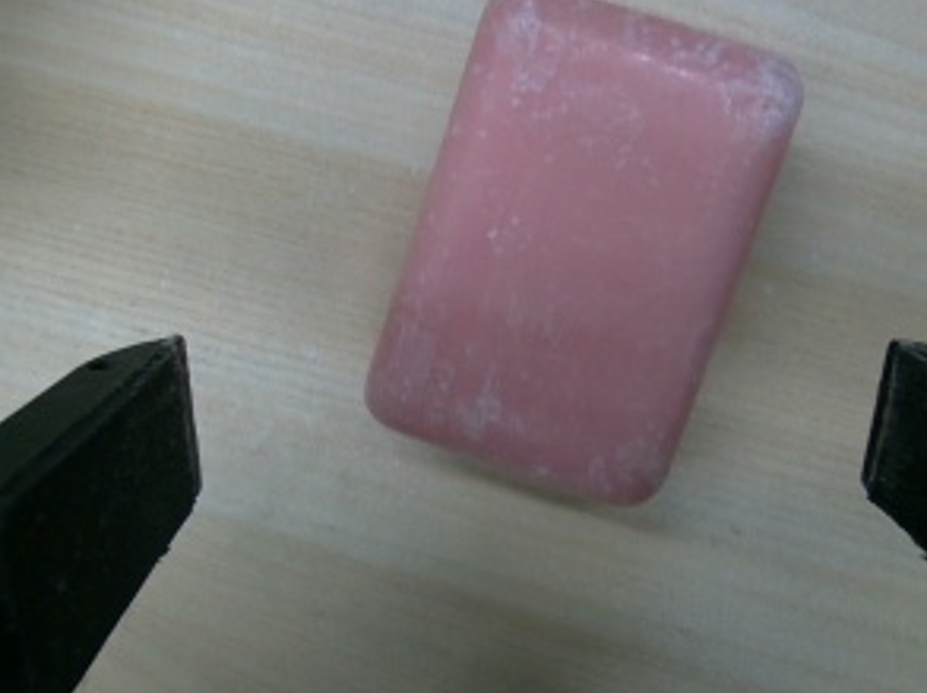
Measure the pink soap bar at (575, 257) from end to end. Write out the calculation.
True size ≈ 7.5 cm
Endpoints: (506, 467), (655, 19)
Size in the image = √((655 − 506)² + (467 − 19)²) = 472 px
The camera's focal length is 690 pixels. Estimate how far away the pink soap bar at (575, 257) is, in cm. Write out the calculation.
Distance from the camera = focal length × true size ÷ size in the image = 690 × 7.5 ÷ 472 = 11.0 cm
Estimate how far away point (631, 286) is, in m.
0.107
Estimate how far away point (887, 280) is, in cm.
13.2
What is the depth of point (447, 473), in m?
0.144
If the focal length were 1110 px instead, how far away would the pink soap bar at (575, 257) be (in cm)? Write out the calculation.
Distance from the camera = focal length × true size ÷ size in the image = 1110 × 7.5 ÷ 472 = 17.6 cm
